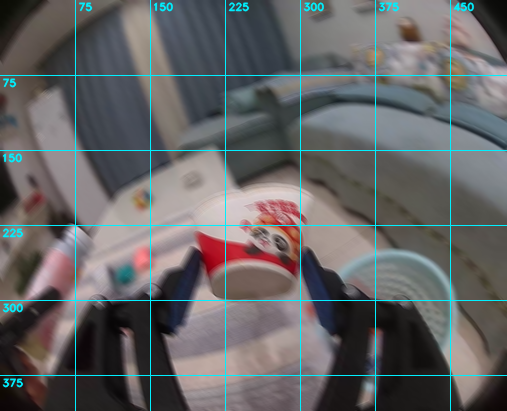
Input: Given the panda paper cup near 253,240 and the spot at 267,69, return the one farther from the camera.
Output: the spot at 267,69
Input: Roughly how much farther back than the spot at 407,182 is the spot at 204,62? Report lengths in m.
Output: 1.231 metres
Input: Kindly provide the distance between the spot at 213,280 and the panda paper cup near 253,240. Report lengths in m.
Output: 0.032 metres
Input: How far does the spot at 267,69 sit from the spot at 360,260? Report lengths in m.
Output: 2.342 metres
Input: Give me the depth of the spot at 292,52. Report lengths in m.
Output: 1.839 metres
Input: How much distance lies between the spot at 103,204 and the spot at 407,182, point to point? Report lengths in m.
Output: 2.439 metres
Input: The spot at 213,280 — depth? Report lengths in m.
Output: 0.100 metres
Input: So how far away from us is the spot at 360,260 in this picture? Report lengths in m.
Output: 0.323 metres
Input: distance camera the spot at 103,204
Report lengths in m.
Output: 1.674 metres
